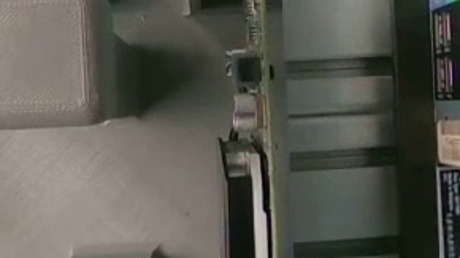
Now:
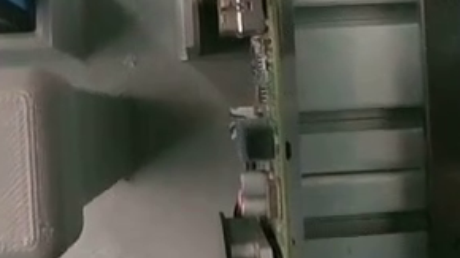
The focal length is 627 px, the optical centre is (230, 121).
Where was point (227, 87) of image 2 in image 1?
[223, 37]
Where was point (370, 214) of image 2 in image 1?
[347, 150]
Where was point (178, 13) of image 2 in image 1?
out of view
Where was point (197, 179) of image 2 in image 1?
[198, 118]
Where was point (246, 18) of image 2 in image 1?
out of view
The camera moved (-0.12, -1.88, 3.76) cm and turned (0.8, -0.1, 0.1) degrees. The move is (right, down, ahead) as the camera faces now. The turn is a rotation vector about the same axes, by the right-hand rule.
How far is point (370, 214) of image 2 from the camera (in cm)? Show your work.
Match in image 1: (347, 150)
Lens distortion: small
With the camera's turn undone = (347, 150) rotated by (-0.8, 0.1, -0.1) degrees = (348, 159)
Parallax in y = 159 − 214 = -55 px
Pixels from centre = 159 − 121 = 38 px
Depth = (focal length × move down − pixels from centre × move ahead) / parallax = (627 × (-1.88) − 38 × 3.76) / (-55) = (-1178.76 − 142.88) / (-55) = -1321.64 / (-55) = 24.0 cm
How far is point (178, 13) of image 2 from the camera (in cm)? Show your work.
Match in image 1: out of view, so can't triangulate
Depth by eye ≈ 22.9 cm
